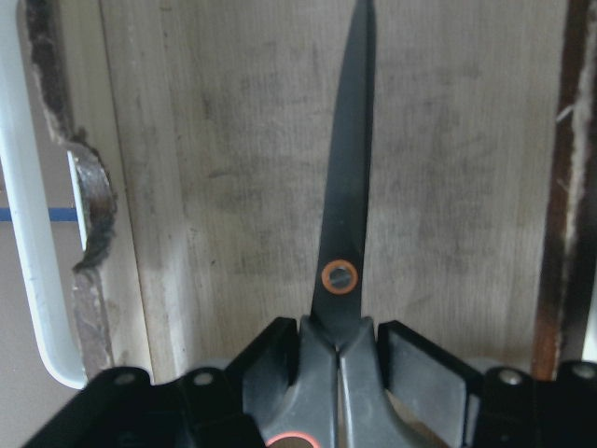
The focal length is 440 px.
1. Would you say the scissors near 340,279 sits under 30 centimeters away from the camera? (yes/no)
Yes.
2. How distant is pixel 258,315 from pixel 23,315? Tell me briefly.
Around 22.7 centimeters.
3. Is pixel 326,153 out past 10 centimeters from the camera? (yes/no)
Yes.
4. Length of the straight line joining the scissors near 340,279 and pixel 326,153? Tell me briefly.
roughly 7.7 centimeters
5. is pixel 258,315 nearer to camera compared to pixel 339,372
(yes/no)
No.
